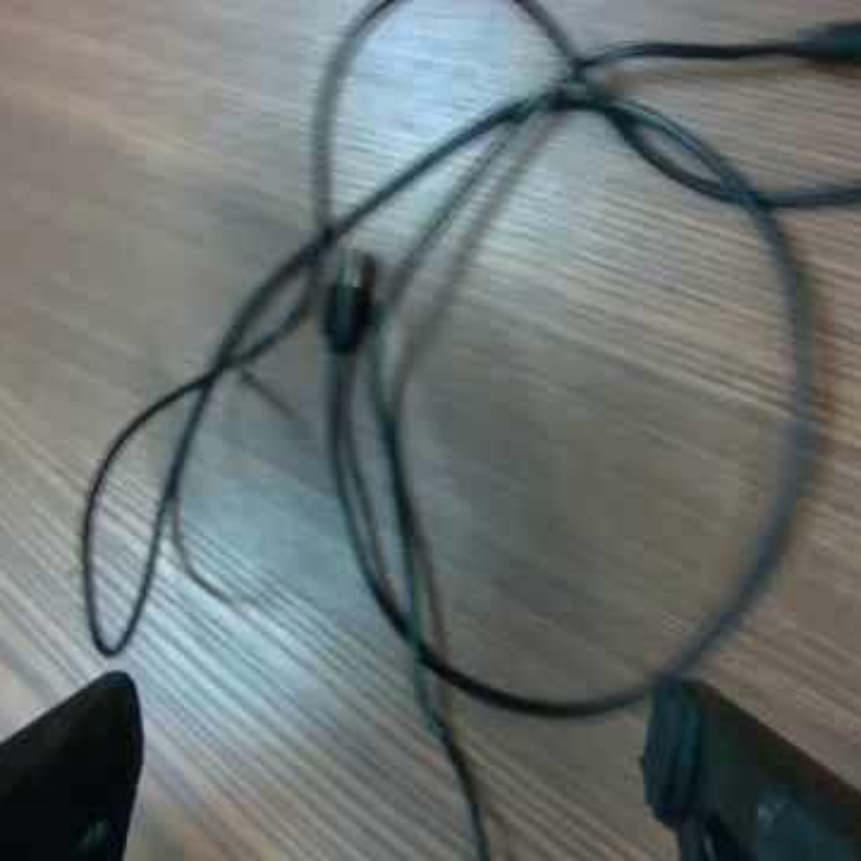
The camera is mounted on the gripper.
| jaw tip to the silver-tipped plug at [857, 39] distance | 0.185 meters |
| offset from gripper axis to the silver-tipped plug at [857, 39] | 0.105 meters to the right / 0.079 meters up |
